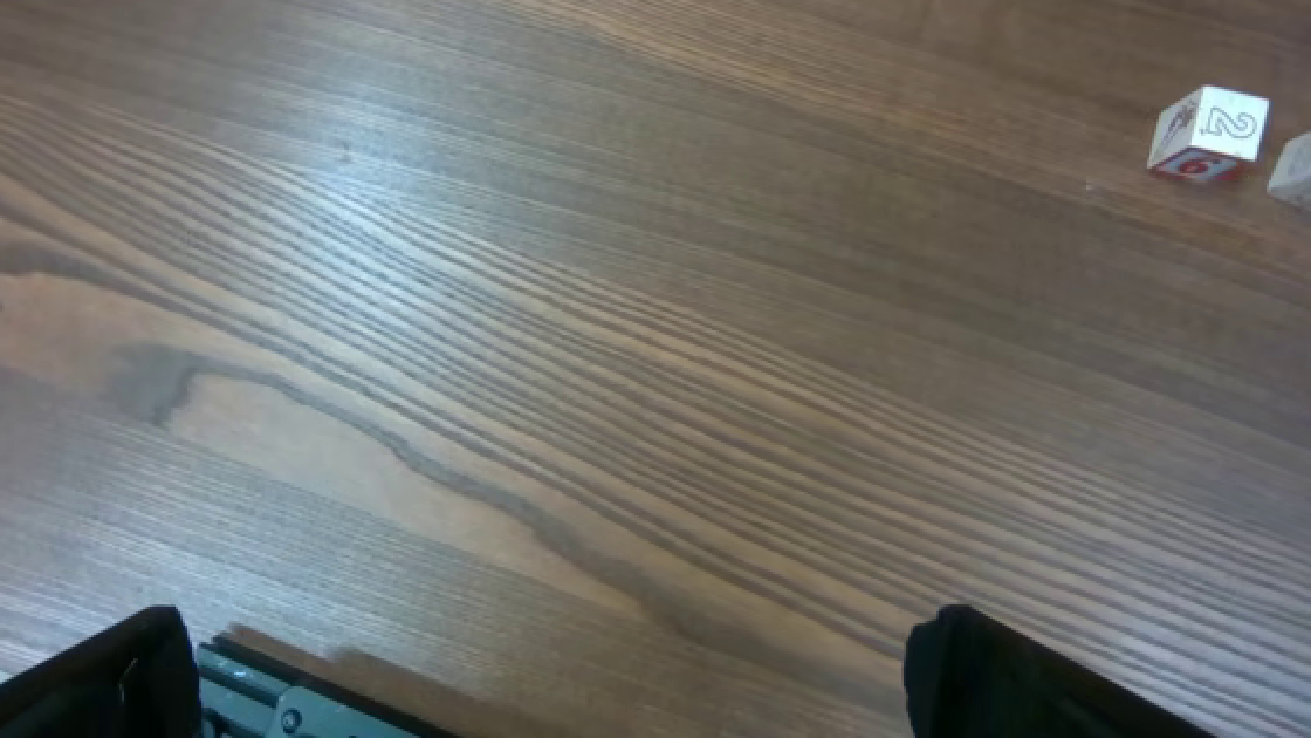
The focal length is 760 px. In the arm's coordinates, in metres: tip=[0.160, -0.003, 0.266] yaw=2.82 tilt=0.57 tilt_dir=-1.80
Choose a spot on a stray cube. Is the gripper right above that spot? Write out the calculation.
Stray cube: at (1209, 130)
Spot straight below the gripper: (597, 513)
Offset right in the image ≈ 0.281 m
Offset up in the image ≈ 0.179 m
Image right, in the arm's axes = (cos(yaw), sin(yaw)) = (cos(2.82), sin(2.82)) = (-0.949, 0.316)
Image up, in the arm's axes = (-sin(yaw), cos(yaw)) = (-0.316, -0.949)
Move = offset right * image right + offset up * image up = 0.281 * (-0.949, 0.316) + 0.179 * (-0.316, -0.949) = (-0.323, -0.081) m
New position = tip + move = (0.160, -0.003) + (-0.323, -0.081) = (-0.163, -0.084) m
Length of the move = sqrt((-0.323)^2 + (-0.081)^2) = 0.333 m
Lined up (within 0.02 m)? 0.333 >= 0.02, so no
